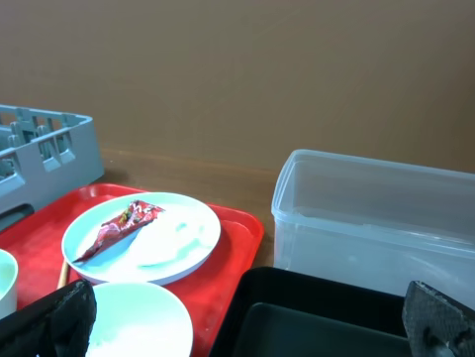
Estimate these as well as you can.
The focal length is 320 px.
From the jaws, how far left or right is the red wrapper located at (141,212) (centimetres)? Answer in JSON. Count right as positive.
Answer:
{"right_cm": -15.0}
gripper pushed 80 cm where it points... still short of the red wrapper located at (141,212)? Answer in JSON.
Answer:
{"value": false}
Left or right: where is the pale plate located at (165,251) relative to the jaws? Answer in JSON.
Answer:
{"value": "left"}
